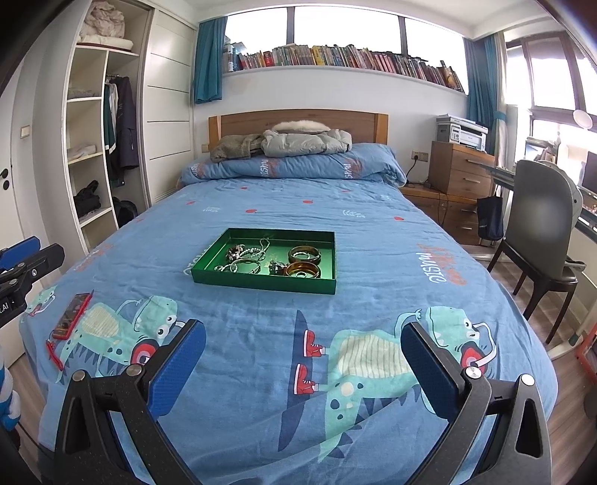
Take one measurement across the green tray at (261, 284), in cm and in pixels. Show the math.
True size ≈ 31.4 cm
Edge pixels: (197, 257), (336, 263)
Size in pixels = sqrt((336 - 197)^2 + (263 - 257)^2) = 139 px
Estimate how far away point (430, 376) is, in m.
0.073
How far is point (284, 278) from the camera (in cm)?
42.4
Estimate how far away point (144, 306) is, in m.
0.381
